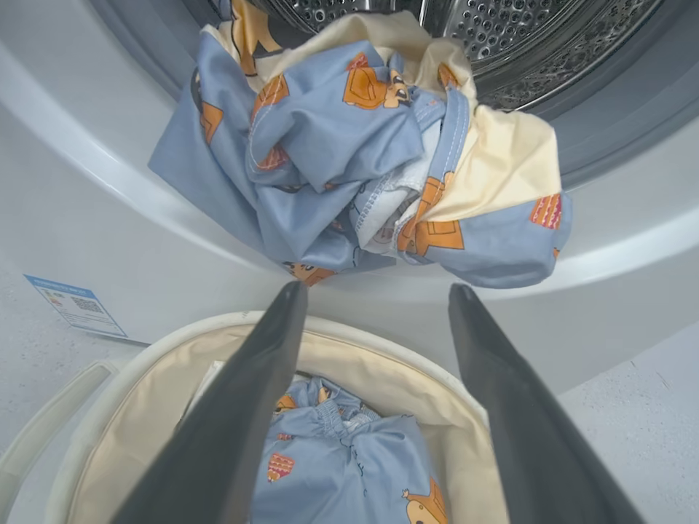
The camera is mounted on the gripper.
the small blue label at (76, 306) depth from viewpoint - 41.0 cm
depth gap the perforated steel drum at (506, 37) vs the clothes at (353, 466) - 17.2 cm
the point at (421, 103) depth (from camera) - 19.4 cm
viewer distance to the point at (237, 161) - 20.5 cm
